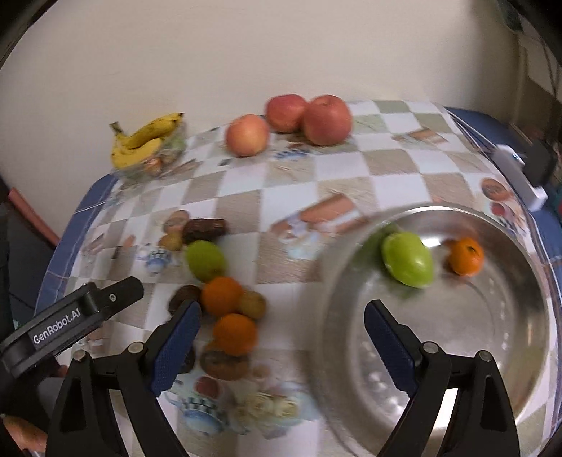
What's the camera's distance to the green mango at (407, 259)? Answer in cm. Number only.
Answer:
15.1
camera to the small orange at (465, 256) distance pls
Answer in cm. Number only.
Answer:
14.1
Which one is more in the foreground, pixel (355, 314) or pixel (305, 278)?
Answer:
pixel (355, 314)
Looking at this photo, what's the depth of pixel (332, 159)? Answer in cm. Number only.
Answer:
28.0
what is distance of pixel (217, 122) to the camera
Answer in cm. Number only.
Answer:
44.7
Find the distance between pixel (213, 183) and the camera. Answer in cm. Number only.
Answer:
31.2
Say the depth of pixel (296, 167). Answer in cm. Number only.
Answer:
28.6
